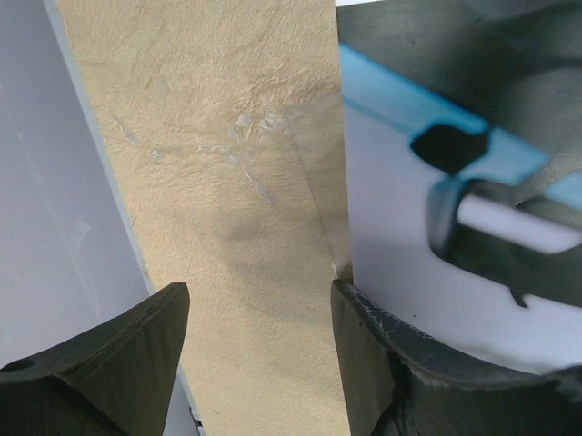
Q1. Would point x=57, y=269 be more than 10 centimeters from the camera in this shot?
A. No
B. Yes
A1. B. Yes

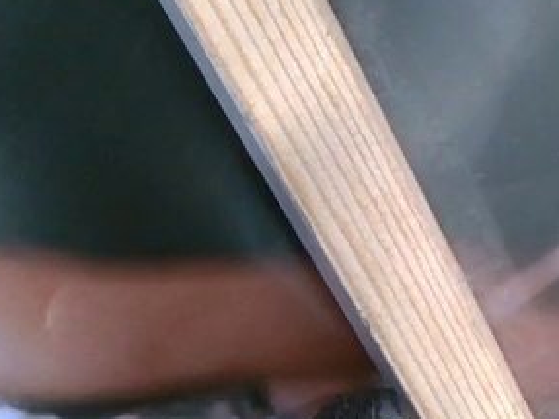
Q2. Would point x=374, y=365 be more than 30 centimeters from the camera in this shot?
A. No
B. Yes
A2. A. No

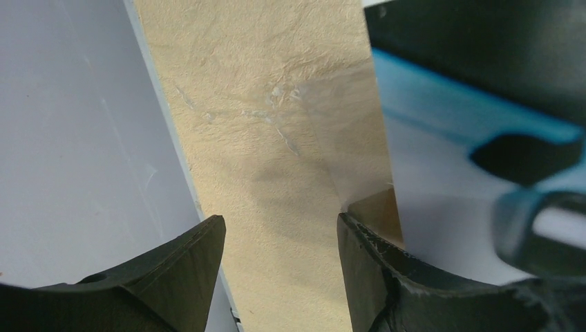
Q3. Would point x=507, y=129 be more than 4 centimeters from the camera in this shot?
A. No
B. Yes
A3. B. Yes

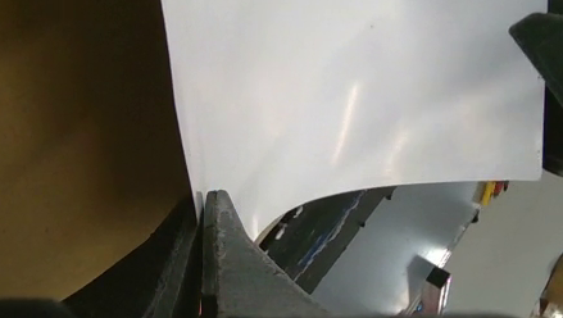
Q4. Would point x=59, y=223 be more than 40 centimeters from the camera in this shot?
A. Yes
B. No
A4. B. No

